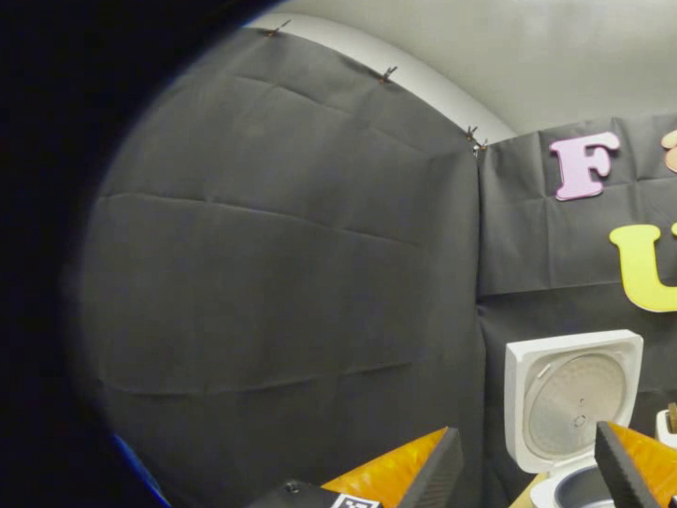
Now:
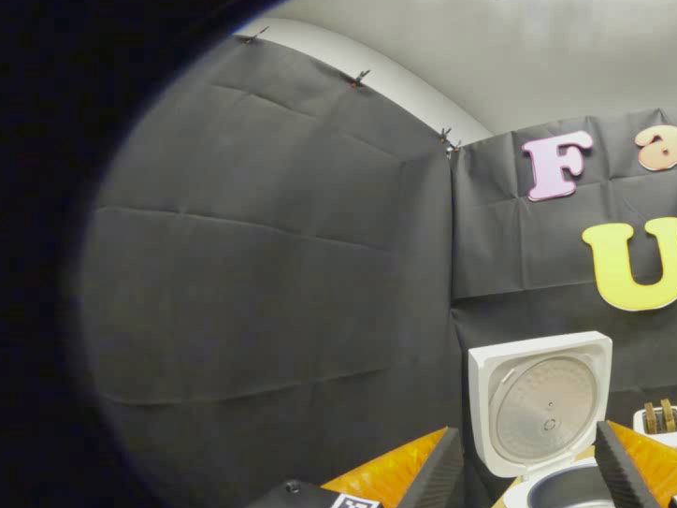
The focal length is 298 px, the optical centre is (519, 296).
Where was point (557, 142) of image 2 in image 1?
[585, 143]
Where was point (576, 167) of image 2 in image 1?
[603, 168]
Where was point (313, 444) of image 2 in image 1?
[334, 437]
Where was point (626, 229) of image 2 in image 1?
[653, 231]
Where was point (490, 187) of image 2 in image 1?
[517, 186]
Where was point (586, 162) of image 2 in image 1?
[613, 163]
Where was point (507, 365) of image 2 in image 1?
[543, 360]
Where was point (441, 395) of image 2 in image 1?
[465, 391]
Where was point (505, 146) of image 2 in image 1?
[532, 145]
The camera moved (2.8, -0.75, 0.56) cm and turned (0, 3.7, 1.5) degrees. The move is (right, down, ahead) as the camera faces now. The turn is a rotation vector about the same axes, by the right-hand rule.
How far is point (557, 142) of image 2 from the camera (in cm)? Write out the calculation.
Match in image 1: (585, 143)
Lens distortion: too large to triangulate
Depth by eye ≈ 112.5 cm
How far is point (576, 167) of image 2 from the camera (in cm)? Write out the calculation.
Match in image 1: (603, 168)
Lens distortion: too large to triangulate
Depth by eye ≈ 106.5 cm
